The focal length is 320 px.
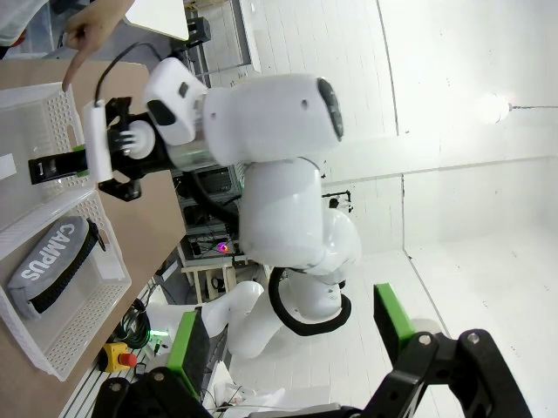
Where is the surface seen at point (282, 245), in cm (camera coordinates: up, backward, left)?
(-3.2, -32.4, -0.2)

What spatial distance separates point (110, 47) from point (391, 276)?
3.963 m

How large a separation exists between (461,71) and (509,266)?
261.6 cm

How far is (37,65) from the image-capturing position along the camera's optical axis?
42.5 cm

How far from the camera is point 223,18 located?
3382 millimetres

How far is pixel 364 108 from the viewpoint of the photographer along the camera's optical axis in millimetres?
3692

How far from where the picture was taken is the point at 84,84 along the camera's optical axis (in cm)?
58.0

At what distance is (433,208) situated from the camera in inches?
163.42

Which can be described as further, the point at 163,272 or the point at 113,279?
the point at 163,272

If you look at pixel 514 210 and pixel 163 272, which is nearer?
pixel 163 272

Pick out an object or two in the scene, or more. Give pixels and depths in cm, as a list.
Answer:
- stapler (57, 164): 33.2 cm
- pouch (51, 264): 40.7 cm

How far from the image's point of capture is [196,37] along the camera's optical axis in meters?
2.917

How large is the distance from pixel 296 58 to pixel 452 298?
3.407 metres

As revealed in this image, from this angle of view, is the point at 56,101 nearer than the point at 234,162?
No

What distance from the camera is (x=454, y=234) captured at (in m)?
4.265

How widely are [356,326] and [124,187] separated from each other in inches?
132.39

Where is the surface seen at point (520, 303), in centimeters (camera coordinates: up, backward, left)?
(-102.2, -277.4, -272.8)

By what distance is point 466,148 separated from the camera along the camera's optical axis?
3.748 metres
